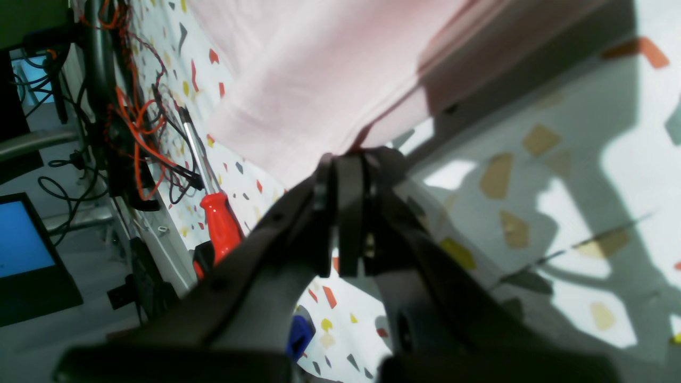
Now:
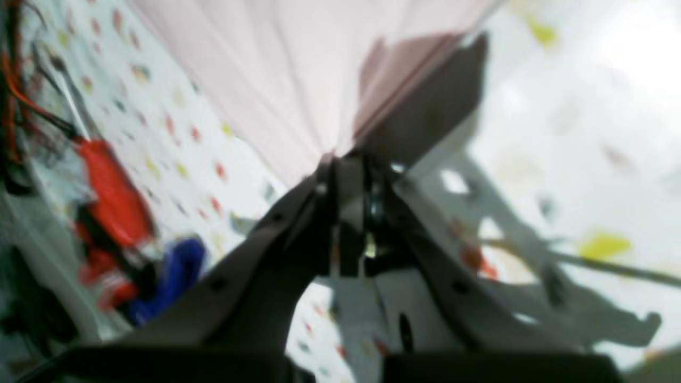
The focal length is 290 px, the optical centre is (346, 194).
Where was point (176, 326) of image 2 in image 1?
on the gripper
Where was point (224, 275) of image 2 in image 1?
on the gripper
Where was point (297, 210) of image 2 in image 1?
on the gripper
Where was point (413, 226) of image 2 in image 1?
on the gripper
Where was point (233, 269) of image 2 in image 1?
on the gripper
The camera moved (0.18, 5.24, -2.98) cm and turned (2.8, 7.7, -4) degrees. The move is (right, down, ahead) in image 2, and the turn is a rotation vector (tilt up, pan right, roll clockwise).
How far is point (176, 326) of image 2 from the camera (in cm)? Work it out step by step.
In image 1: it moves with the camera, so can't triangulate
Depth ≈ 5.2 cm
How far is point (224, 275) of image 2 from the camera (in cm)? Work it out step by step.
In image 1: it moves with the camera, so can't triangulate
Depth ≈ 6.4 cm
